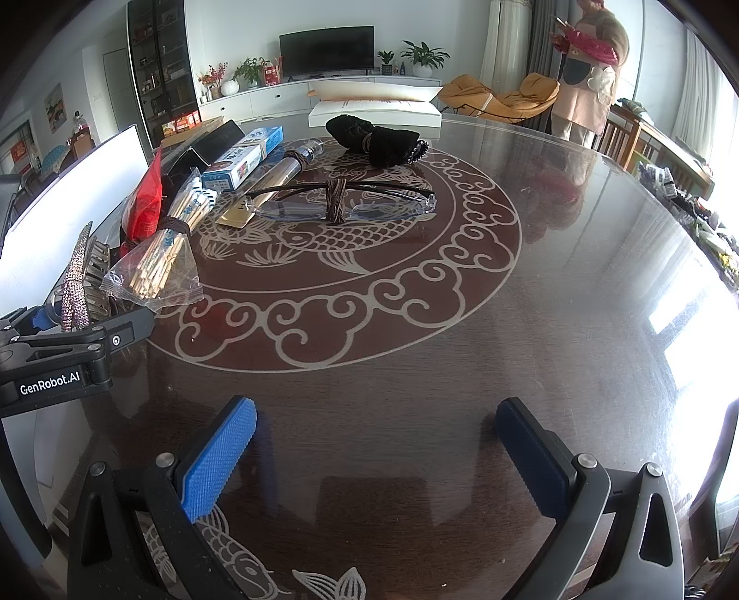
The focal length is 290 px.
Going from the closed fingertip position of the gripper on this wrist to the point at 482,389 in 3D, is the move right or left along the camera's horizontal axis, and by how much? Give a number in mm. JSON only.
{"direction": "right", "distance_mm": 48}

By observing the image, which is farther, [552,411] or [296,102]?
[296,102]

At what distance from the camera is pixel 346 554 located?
0.078m

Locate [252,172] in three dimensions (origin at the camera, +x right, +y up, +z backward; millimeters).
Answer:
(-131, 156, -260)

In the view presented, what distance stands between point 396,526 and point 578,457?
0.068 m

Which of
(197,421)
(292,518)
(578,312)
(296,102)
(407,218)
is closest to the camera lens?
(292,518)

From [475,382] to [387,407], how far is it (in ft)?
0.138

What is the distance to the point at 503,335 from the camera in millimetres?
137

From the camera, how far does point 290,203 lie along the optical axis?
0.700 feet

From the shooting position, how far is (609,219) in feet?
0.752

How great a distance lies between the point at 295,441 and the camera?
0.106 m

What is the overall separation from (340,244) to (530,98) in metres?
2.262

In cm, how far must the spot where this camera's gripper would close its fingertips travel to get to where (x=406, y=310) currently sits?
4.6

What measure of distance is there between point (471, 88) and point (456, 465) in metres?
2.014

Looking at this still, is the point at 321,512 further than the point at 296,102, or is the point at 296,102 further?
the point at 296,102

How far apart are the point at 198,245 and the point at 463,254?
194 millimetres

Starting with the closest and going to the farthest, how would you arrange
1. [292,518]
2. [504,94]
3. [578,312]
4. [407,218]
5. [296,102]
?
1. [292,518]
2. [578,312]
3. [407,218]
4. [504,94]
5. [296,102]

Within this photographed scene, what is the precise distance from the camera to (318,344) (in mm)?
135

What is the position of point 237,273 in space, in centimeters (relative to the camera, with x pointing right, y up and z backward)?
(-8.6, 2.7, -16.5)

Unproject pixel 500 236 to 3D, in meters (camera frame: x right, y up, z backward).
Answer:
(0.093, 0.058, -0.188)

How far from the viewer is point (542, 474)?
66mm

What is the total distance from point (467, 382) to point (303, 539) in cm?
9.7

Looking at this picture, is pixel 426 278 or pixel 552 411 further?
pixel 426 278

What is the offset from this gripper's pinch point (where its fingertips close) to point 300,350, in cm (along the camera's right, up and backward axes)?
(-3.6, 2.0, -0.3)

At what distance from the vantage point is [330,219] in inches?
7.49

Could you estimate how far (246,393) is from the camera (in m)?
0.118

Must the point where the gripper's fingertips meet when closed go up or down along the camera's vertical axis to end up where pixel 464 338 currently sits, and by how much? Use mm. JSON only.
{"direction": "up", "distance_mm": 26}
